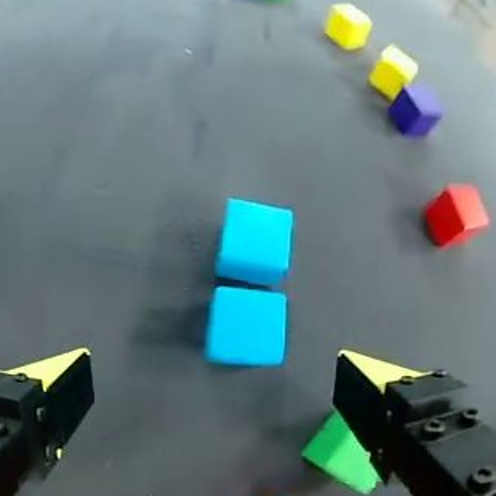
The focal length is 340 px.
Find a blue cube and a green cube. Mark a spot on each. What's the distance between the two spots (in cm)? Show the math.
Blue cube: pixel (248, 317), depth ~ 13.4 cm
Green cube: pixel (333, 450), depth ~ 11.5 cm
Difference in the image plane ~ 6.9 cm
Depth difference = 13.4 - 11.5 = 1.9 cm
Distance = sqrt(difference in the image plane**2 + depth difference**2) = sqrt(6.9**2 + 1.9**2) = 7.2 cm
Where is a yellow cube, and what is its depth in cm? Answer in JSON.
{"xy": [394, 72], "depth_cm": 23.0}
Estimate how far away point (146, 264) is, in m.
0.17
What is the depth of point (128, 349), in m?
0.15
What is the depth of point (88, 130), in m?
0.20
